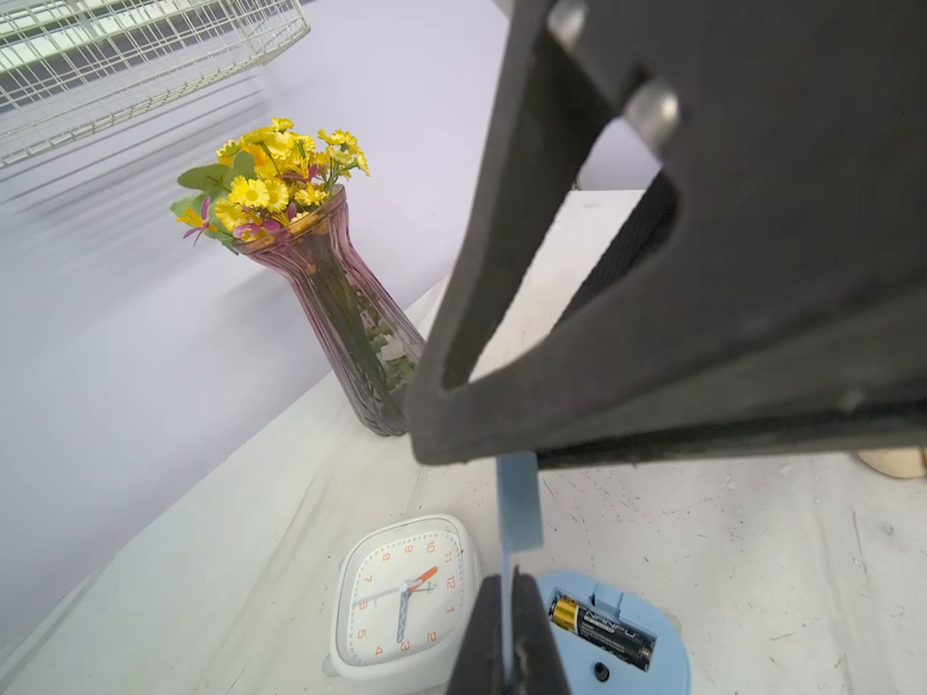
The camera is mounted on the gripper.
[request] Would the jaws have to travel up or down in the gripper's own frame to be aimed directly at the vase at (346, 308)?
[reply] down
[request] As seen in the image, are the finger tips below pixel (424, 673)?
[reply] no
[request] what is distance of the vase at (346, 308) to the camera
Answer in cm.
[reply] 37 centimetres
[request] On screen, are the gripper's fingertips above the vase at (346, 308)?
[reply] no
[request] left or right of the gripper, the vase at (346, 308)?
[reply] left
